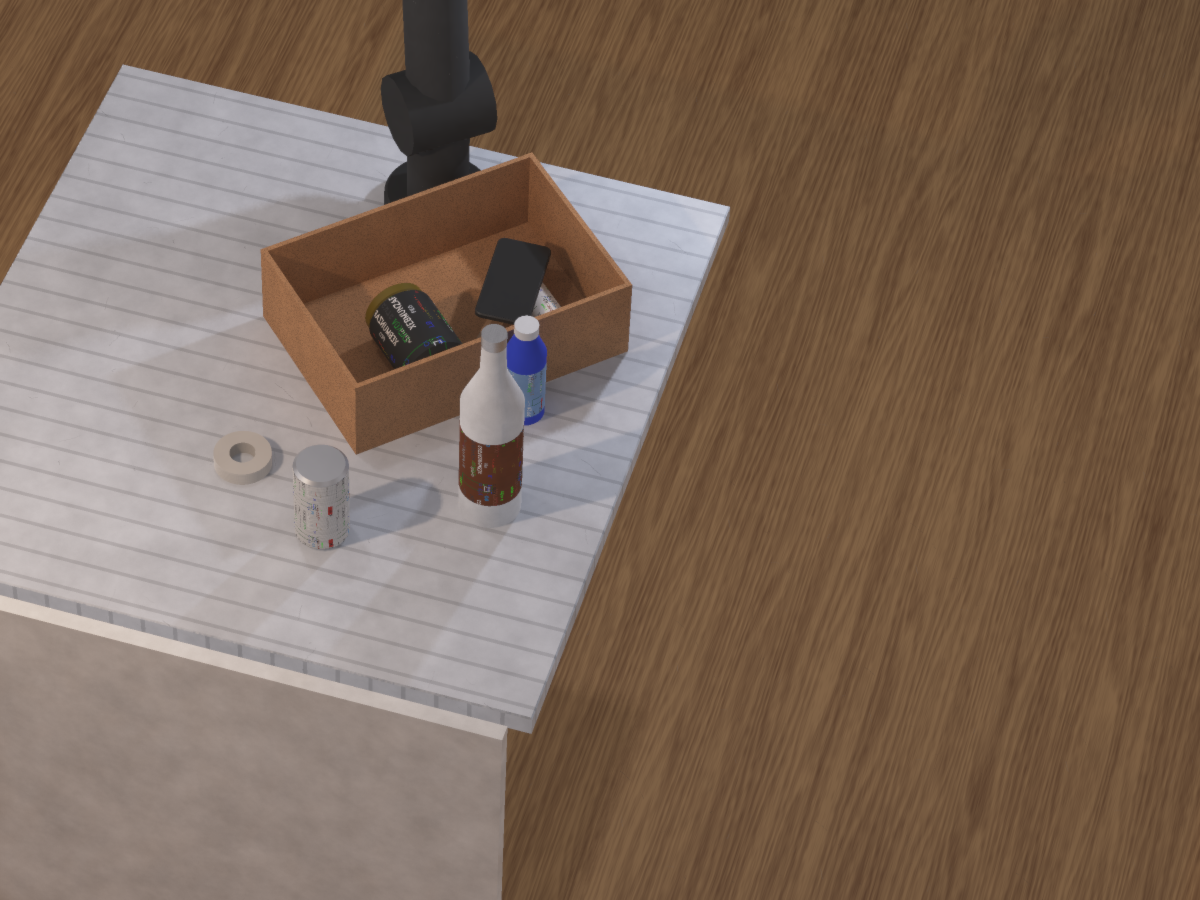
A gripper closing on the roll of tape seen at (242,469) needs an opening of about 7 centimetres.
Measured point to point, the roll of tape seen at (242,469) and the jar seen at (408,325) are 27 centimetres apart.
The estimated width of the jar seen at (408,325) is 8 centimetres.
